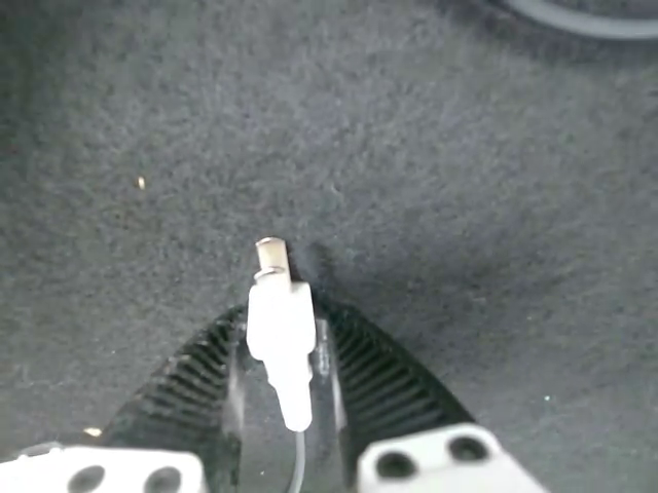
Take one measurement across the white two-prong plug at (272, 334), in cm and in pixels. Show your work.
Actual span ≈ 1.8 cm
Edges: (246, 333), (316, 336)
Apparent span = √((316 − 246)² + (336 − 333)²) = 70 px
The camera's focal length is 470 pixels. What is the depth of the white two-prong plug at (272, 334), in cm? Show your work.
Distance = focal length × actual span ÷ apparent span = 470 × 1.8 ÷ 70 = 12.1 cm
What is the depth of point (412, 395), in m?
0.091
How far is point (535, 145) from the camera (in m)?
0.116
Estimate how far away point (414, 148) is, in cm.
11.7
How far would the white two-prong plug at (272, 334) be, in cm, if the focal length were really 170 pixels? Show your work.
Distance = focal length × actual span ÷ apparent span = 170 × 1.8 ÷ 70 = 4.4 cm
